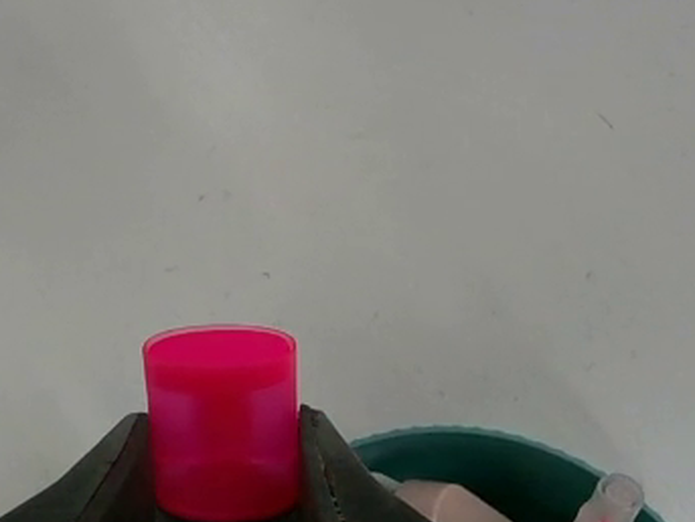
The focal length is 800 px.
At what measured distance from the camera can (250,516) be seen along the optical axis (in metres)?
0.130

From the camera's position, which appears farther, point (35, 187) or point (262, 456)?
point (35, 187)

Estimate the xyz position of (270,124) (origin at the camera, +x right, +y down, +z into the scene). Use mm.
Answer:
(-38, -65, 389)

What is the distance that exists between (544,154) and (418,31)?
0.302 ft

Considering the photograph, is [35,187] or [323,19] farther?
[323,19]

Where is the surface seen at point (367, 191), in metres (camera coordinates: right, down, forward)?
(0.008, -0.031, 0.372)

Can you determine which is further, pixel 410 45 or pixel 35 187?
pixel 410 45

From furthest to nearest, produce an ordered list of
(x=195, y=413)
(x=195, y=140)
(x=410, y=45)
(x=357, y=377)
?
(x=410, y=45) > (x=195, y=140) > (x=357, y=377) > (x=195, y=413)

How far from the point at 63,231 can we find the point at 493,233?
0.194 metres

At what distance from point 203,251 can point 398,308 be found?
0.089 m

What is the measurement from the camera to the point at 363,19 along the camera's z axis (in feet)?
1.377

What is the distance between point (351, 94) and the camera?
1.305 ft

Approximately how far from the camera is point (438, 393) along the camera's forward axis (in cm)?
32.9

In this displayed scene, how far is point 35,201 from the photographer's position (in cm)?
36.6

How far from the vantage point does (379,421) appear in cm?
32.2

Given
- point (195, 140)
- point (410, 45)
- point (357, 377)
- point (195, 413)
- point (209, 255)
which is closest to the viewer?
point (195, 413)

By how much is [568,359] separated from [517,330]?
2.3 cm

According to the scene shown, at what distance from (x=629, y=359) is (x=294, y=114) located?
0.186 meters

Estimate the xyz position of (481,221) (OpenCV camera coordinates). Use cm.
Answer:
(5.8, -1.7, 36.7)

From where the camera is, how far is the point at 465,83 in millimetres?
402

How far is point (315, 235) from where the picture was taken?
1.184 feet

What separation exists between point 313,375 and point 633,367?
13.0 centimetres

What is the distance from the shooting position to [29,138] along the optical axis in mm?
382
